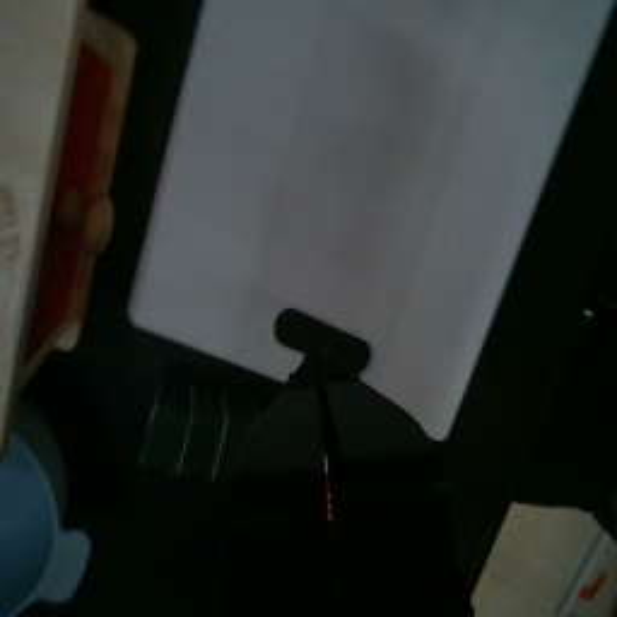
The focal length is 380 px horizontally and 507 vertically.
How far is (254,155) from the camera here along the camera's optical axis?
0.246 meters

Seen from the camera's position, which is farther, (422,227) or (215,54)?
(422,227)

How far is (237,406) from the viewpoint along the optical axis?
26.9 centimetres

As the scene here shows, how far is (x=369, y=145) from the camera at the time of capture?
266mm

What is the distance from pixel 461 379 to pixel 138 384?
261 millimetres

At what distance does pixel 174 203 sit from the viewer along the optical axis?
23.8 centimetres

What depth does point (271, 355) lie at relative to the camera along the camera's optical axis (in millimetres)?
277

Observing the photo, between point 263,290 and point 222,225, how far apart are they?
4.4 cm

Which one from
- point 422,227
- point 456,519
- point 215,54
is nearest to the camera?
point 456,519

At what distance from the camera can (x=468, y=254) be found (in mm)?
307

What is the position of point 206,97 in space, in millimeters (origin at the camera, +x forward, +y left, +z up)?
(232, 64, 99)

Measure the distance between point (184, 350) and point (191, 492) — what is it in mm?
87

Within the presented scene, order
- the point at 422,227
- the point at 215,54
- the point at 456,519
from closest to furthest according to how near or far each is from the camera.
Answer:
1. the point at 456,519
2. the point at 215,54
3. the point at 422,227

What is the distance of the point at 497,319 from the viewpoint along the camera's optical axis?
329 mm

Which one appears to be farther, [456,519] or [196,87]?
[196,87]

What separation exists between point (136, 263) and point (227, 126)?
0.087 m

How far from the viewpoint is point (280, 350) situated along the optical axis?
27.9 centimetres

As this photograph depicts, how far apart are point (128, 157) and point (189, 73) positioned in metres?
0.053

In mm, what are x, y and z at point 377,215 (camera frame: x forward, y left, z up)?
(278, -50, 53)

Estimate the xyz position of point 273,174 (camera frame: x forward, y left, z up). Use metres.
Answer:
(0.252, 0.024, 0.068)

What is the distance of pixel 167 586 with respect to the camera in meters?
0.297

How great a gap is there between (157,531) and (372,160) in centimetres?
26.1

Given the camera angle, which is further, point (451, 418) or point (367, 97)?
point (451, 418)
